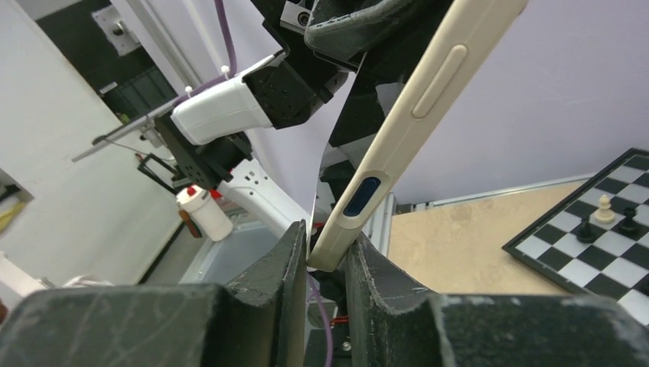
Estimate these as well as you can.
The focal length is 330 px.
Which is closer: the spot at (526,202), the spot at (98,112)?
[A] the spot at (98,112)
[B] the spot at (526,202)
[B] the spot at (526,202)
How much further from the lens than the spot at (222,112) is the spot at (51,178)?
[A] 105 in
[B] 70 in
[B] 70 in
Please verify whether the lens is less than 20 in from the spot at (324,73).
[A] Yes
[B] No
[A] Yes
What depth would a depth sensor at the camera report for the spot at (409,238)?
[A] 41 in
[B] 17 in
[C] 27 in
[C] 27 in
